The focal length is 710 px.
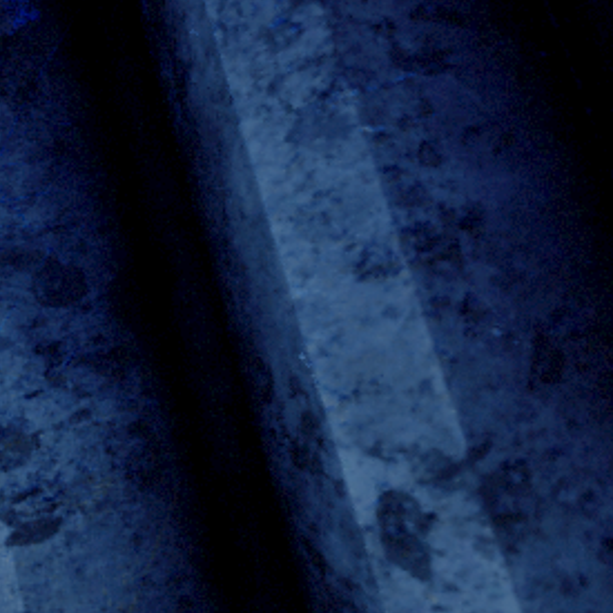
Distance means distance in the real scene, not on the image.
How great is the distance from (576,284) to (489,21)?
24cm

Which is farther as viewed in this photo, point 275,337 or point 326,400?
point 275,337

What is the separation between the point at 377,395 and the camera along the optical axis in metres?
0.57

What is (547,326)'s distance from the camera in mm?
584

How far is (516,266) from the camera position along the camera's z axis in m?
0.59

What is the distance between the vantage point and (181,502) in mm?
809

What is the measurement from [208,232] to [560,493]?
43 cm

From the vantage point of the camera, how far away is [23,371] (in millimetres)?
784

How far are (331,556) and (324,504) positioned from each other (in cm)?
5

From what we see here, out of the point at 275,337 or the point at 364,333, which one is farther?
the point at 275,337

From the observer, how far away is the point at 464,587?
553mm

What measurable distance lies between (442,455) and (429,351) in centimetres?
8

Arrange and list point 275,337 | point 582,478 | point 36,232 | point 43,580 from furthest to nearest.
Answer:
point 36,232 > point 43,580 > point 275,337 > point 582,478

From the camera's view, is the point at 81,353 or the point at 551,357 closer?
the point at 551,357

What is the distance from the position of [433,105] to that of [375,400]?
0.81 feet

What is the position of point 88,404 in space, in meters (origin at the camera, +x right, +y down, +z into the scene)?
(-0.25, 0.11, 0.80)

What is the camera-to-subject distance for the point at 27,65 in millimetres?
840

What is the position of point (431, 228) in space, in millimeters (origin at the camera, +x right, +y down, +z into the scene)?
(98, -64, 572)

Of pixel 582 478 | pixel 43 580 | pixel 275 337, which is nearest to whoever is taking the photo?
pixel 582 478

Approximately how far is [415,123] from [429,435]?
0.25 meters

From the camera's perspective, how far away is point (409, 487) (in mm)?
568

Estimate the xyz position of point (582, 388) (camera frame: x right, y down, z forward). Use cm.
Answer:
(21, 6, 58)

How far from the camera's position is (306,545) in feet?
2.36
